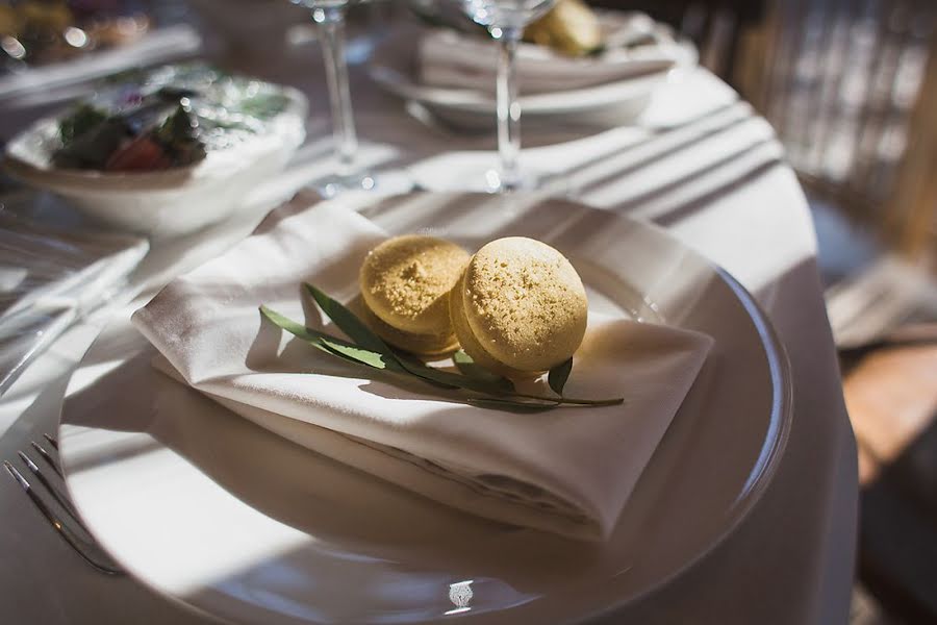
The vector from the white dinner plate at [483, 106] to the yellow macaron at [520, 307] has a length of twenty-nine centimetres.
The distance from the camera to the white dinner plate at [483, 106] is sixty-three centimetres.
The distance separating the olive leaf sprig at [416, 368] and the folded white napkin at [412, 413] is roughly four centimetres.
